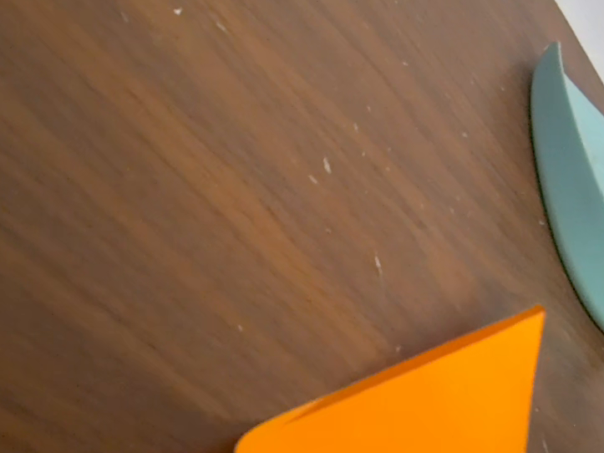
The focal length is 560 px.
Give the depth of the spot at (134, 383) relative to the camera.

around 9.4 cm

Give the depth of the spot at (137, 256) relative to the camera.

around 10.3 cm

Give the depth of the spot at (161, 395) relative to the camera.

around 9.7 cm

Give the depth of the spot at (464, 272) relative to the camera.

around 19.3 cm

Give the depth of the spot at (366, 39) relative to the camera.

around 19.0 cm

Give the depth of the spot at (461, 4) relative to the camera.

around 25.5 cm

